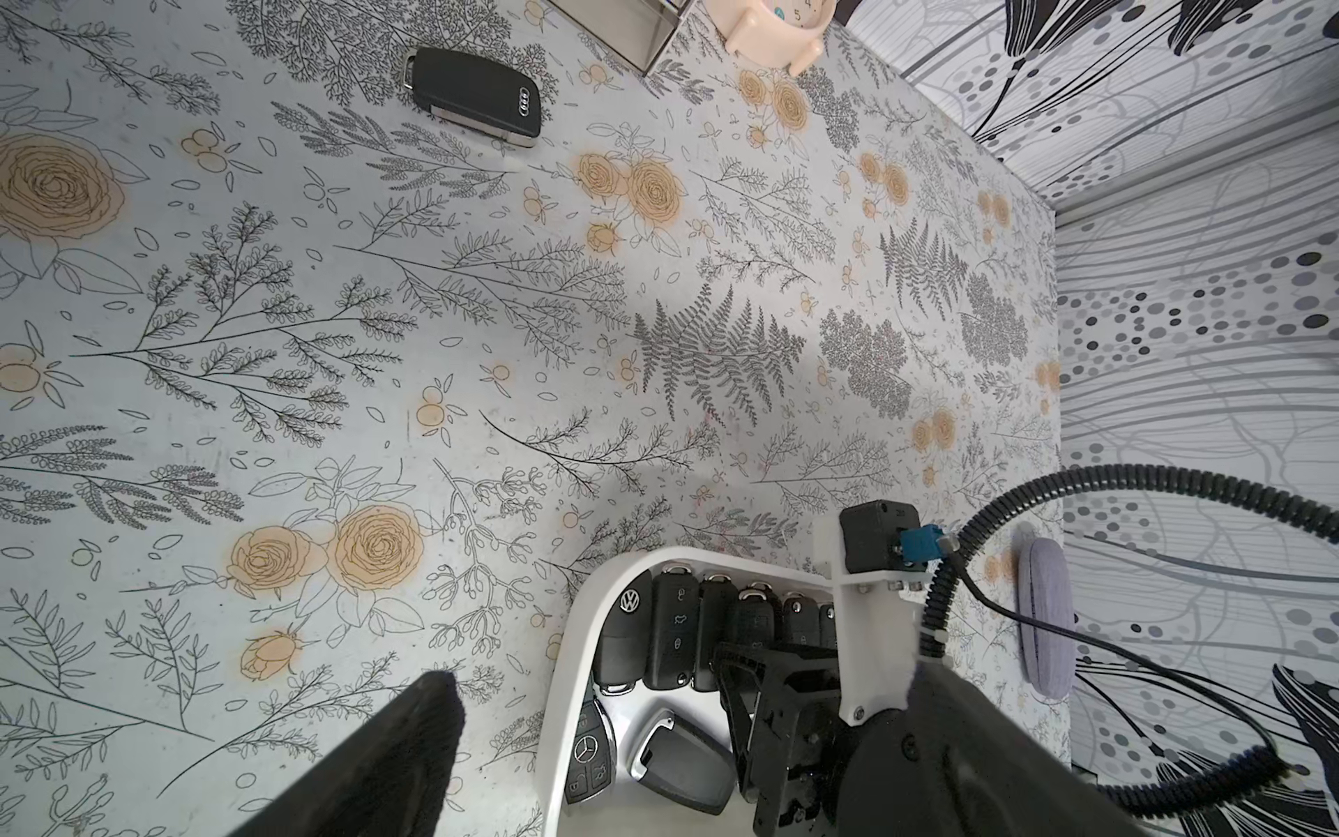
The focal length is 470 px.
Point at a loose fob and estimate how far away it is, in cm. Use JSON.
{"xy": [475, 95], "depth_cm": 25.5}
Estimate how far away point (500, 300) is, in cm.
27.2
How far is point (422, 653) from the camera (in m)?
0.238
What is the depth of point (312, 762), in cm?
21.3
